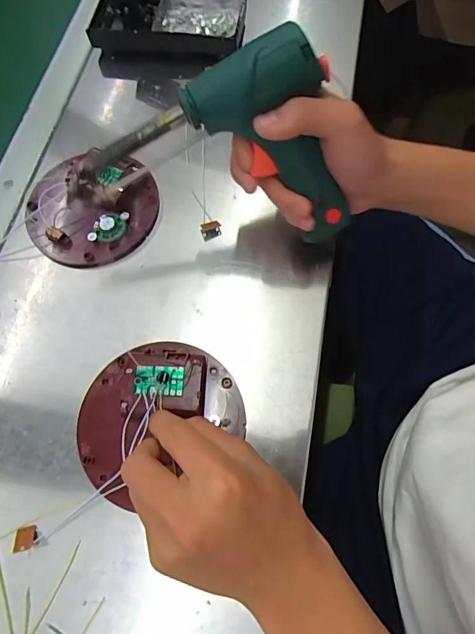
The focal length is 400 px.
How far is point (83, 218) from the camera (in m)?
0.36
